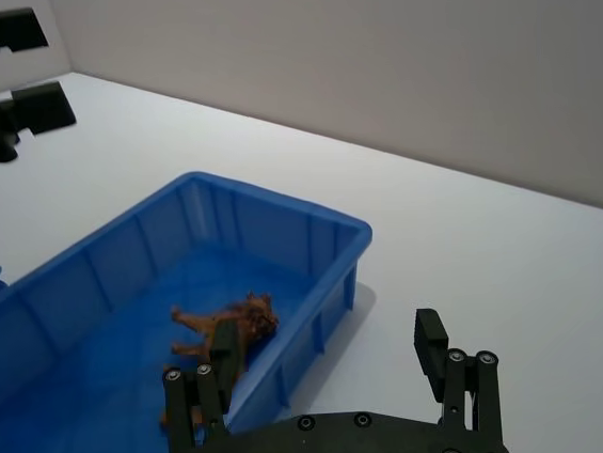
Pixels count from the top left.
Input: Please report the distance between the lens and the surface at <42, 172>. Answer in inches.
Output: 20.6
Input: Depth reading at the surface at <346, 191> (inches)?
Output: 18.4
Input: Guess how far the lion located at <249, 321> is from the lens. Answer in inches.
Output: 11.6
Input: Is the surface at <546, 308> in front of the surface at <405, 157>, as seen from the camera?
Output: yep
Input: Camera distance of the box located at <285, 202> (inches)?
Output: 13.1
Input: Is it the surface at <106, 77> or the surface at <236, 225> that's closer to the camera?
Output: surface at <236, 225>
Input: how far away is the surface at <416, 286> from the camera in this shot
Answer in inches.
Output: 13.8
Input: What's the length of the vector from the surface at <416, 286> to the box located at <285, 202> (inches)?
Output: 5.1
